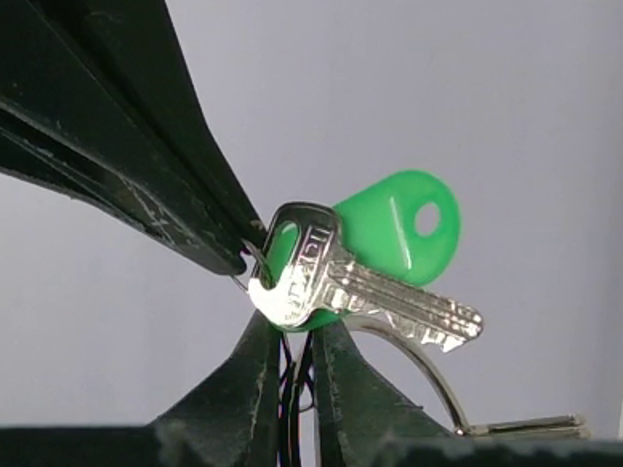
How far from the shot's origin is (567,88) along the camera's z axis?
0.659 metres

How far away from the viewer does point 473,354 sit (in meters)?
0.731

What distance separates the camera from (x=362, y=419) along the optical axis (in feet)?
0.267

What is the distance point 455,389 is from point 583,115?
13.37 inches

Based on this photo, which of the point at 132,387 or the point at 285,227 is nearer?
the point at 285,227

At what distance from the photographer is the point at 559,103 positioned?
663 mm

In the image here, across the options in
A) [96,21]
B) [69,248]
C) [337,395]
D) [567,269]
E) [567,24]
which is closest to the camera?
[337,395]

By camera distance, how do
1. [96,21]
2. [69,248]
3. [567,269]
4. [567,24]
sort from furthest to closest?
1. [69,248]
2. [567,269]
3. [567,24]
4. [96,21]

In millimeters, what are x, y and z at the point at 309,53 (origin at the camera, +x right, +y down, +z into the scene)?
(-2, -195, 680)

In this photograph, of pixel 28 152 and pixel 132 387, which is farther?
pixel 132 387

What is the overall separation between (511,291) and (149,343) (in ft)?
1.429

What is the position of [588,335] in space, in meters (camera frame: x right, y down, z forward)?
(0.314, 0.115, 0.711)

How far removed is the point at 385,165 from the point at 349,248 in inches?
22.52

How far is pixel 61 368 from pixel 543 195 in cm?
61.8

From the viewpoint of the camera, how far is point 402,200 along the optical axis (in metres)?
0.135

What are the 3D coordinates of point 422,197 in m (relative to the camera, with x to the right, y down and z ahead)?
(0.024, -0.008, 0.135)

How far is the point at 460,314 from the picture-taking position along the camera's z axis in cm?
12.4

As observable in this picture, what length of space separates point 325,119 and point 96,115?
1.931ft

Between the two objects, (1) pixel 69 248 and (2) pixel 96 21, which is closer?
(2) pixel 96 21

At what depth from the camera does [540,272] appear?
0.702 m

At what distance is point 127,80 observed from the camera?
120 mm

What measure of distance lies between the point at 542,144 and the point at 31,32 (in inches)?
25.19

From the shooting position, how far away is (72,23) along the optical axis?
0.387ft
